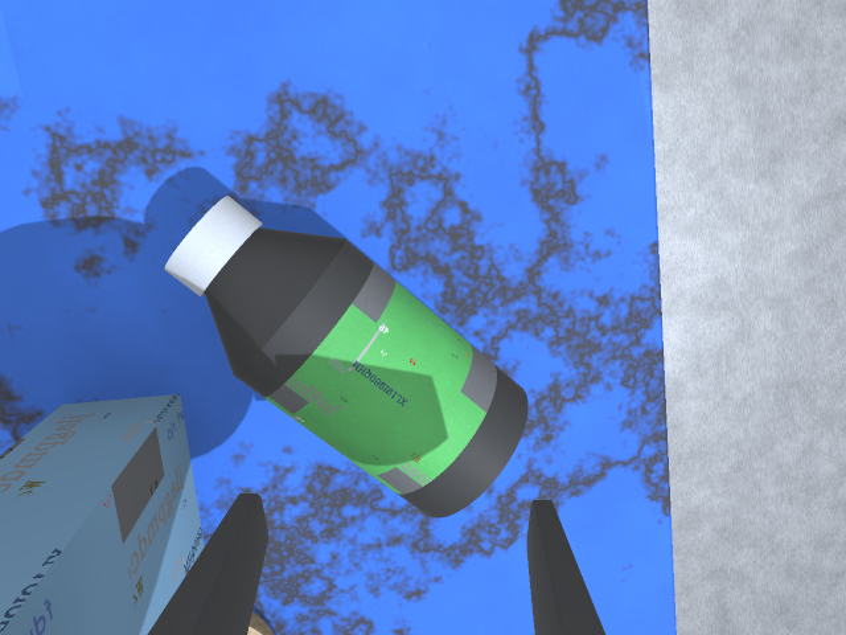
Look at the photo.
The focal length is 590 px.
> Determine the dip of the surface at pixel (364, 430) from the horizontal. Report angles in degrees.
21°
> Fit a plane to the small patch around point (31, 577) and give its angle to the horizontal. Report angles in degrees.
90°
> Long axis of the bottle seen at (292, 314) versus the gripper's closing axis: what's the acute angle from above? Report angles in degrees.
41°
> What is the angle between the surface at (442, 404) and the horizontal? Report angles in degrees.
23°
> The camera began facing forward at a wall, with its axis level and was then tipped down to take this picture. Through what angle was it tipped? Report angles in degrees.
74°
